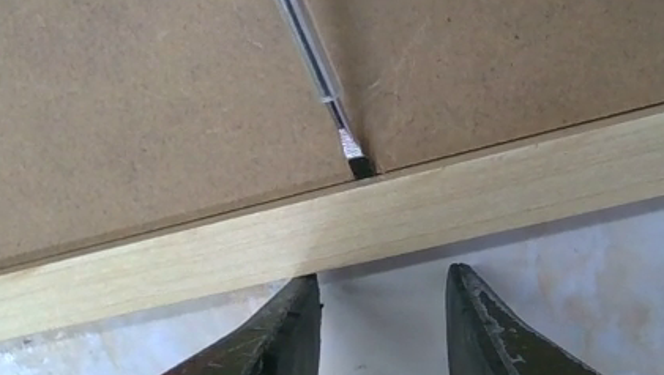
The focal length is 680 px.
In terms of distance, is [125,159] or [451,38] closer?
[451,38]

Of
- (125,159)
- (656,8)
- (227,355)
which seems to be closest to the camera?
(227,355)

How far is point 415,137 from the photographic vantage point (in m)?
0.137

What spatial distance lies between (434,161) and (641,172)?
4.0 cm

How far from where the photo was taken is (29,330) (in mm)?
171

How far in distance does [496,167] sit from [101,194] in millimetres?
87

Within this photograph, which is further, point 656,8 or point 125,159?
point 125,159

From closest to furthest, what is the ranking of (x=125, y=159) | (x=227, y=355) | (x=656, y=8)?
(x=227, y=355)
(x=656, y=8)
(x=125, y=159)

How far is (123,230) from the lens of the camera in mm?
158

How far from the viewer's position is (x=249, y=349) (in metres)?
0.097

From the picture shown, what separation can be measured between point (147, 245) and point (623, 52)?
0.107 metres

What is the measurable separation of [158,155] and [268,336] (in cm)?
6.3

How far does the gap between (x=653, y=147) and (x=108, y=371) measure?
13.9 centimetres

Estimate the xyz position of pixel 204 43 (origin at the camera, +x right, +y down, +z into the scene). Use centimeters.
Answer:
(-2.5, -2.9, 14.1)

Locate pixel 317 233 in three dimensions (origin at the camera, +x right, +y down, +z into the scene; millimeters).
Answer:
(-3, 10, 145)

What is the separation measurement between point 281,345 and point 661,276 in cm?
8.6

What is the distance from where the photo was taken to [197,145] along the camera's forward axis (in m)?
0.148

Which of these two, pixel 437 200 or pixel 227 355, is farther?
pixel 437 200

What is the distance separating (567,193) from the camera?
13.1 centimetres

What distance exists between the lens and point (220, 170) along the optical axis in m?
0.148

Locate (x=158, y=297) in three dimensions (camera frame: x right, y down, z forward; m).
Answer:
(-0.039, 0.025, 0.160)

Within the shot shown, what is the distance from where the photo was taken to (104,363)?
0.177 meters

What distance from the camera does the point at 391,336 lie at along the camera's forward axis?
0.514ft
